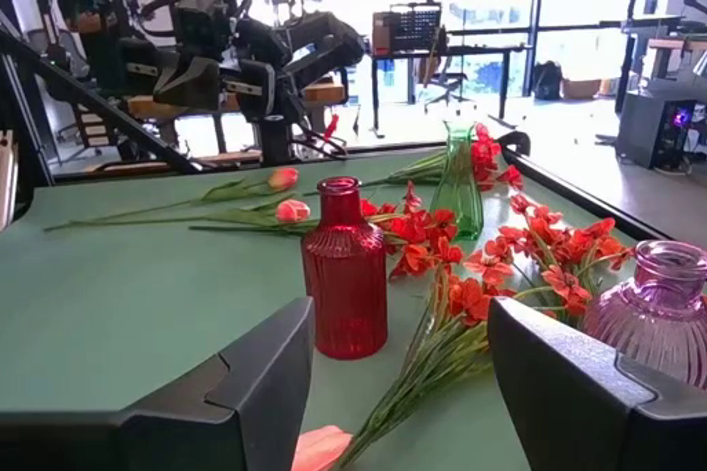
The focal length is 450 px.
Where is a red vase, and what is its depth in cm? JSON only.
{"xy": [342, 247], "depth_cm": 28.9}
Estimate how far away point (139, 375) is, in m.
0.31
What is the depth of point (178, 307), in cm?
37.7
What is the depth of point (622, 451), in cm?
6.0
